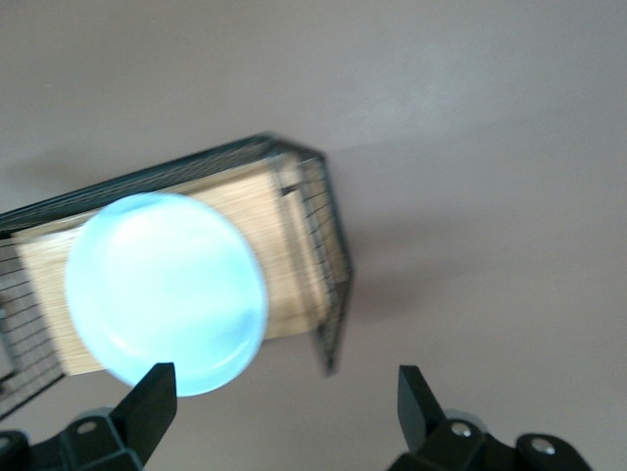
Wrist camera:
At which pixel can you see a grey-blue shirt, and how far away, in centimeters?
I'd need a view that shows the grey-blue shirt, and this one doesn't.
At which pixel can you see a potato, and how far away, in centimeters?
I can't find the potato in this picture.
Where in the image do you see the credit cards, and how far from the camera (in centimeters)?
I'd need a view that shows the credit cards, and this one doesn't.
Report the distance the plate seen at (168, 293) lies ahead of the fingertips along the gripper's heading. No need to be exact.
18 cm.
